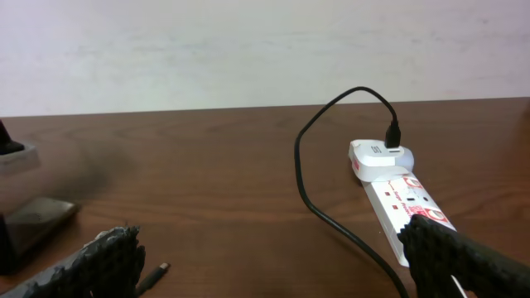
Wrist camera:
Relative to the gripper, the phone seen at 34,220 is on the left.
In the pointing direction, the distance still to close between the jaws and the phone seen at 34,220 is 0.191 m.
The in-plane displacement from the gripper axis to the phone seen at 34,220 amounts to 0.287 m to the left and 0.150 m down.
